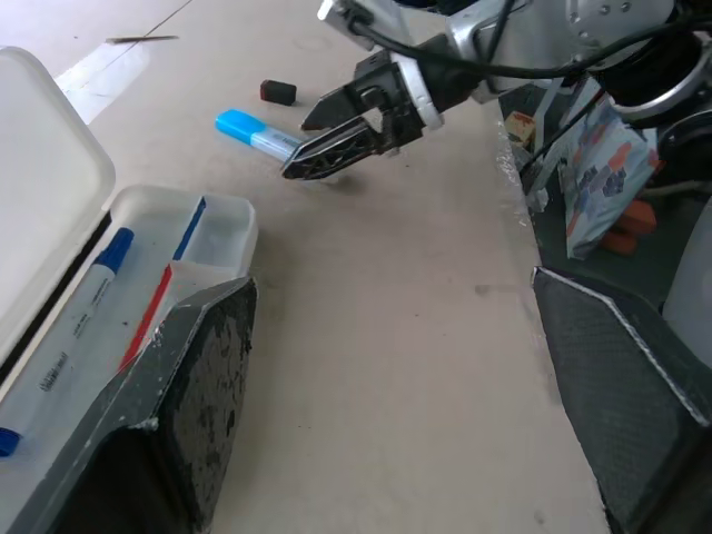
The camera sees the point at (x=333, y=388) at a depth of 20.7 cm.
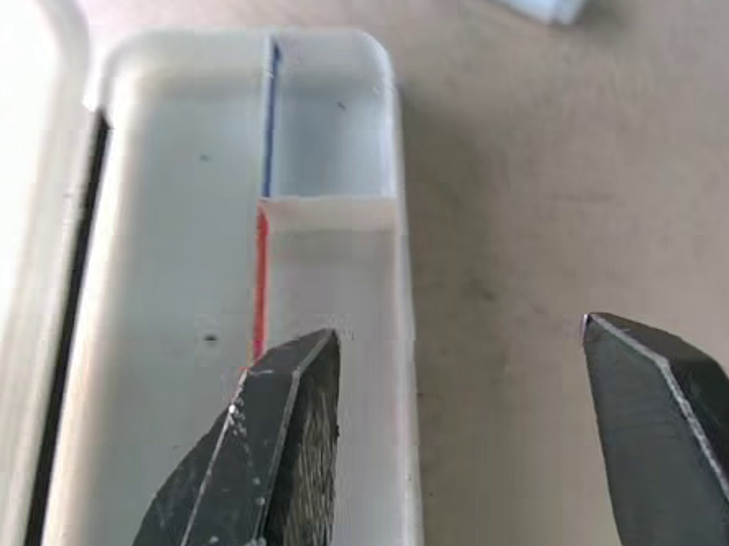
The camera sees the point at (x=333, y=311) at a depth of 16.3 cm.
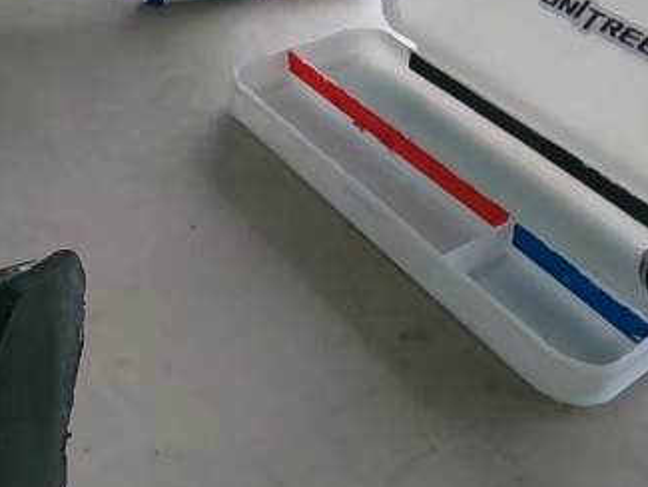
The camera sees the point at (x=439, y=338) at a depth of 25.1 cm.
